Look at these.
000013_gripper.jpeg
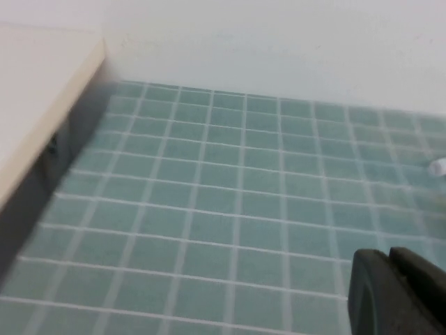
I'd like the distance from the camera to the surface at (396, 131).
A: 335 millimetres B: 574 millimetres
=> B: 574 millimetres
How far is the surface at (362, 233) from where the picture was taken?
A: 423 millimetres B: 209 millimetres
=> A: 423 millimetres
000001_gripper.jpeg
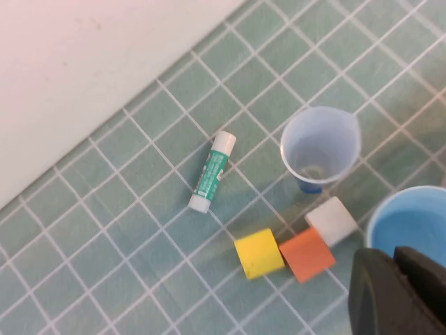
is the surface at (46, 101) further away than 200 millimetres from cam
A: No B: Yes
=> B: Yes
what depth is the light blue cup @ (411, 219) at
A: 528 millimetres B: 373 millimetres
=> B: 373 millimetres
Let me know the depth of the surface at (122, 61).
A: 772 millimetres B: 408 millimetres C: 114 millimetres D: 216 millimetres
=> B: 408 millimetres
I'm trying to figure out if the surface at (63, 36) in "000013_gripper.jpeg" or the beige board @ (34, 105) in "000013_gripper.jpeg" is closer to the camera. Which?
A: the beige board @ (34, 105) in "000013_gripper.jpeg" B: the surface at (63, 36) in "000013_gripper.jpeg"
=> A: the beige board @ (34, 105) in "000013_gripper.jpeg"
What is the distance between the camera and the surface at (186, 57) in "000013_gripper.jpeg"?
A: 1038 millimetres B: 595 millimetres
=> B: 595 millimetres
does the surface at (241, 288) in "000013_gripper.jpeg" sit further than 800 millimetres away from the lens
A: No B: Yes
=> A: No
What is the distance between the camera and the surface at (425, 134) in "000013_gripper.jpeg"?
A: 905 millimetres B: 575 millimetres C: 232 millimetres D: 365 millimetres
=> B: 575 millimetres
